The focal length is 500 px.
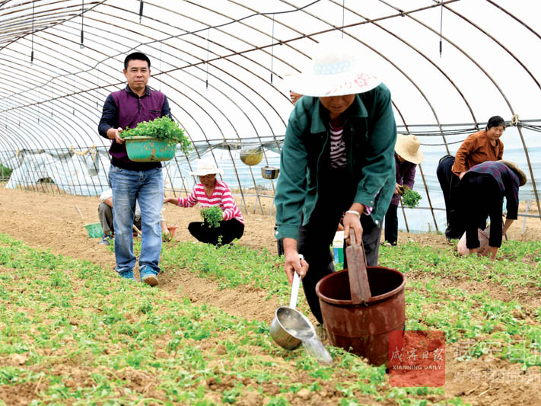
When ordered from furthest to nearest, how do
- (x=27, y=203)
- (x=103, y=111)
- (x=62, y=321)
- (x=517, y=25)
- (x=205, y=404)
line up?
(x=27, y=203)
(x=517, y=25)
(x=103, y=111)
(x=62, y=321)
(x=205, y=404)

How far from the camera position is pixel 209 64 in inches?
481

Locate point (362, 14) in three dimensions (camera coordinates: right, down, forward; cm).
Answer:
(159, -326, 866)

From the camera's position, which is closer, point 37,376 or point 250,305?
point 37,376

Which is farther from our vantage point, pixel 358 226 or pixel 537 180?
pixel 537 180

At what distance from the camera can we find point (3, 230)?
9198mm

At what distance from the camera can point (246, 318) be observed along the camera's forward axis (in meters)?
3.80

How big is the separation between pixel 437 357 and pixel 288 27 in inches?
315

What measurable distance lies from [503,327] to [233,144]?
1247 cm

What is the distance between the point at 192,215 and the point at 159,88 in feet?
14.4

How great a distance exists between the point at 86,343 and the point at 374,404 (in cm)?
144

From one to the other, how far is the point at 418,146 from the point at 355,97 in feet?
15.8

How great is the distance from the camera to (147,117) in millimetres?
5087

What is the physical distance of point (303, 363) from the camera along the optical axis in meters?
2.43

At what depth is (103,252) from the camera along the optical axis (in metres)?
6.63

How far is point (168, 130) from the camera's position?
4.74 metres

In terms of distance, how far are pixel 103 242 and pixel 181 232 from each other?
226cm

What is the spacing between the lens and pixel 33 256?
18.0ft

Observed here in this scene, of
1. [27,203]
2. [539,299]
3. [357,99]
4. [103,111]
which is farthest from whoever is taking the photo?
[27,203]

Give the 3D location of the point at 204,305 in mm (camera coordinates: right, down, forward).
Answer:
(-479, 743, 3638)

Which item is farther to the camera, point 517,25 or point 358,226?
point 517,25

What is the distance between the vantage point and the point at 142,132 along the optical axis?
4598 mm

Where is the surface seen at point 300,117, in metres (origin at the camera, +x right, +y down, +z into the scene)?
(0.16, -0.45, 2.64)
